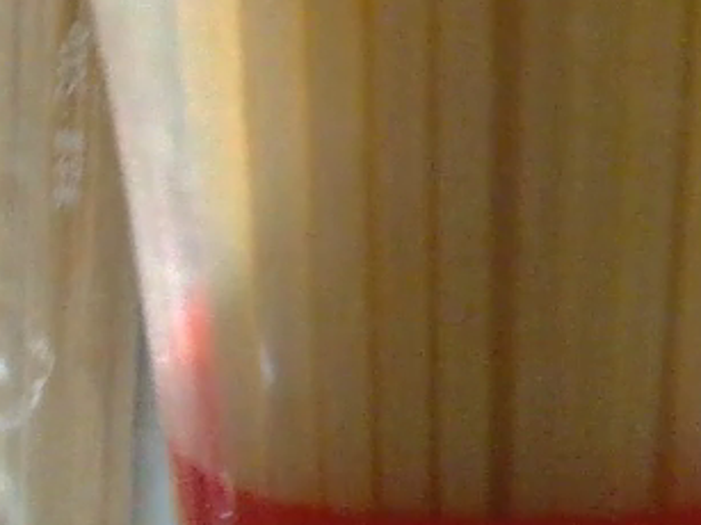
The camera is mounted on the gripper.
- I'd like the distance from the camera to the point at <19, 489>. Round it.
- Approx. 19 cm.
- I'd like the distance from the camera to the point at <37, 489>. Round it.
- Approx. 19 cm.
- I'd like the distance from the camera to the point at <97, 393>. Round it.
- Approx. 18 cm.
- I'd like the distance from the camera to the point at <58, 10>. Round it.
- Approx. 15 cm.
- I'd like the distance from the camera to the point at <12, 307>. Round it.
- Approx. 17 cm.
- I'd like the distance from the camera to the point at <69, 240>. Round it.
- Approx. 17 cm.
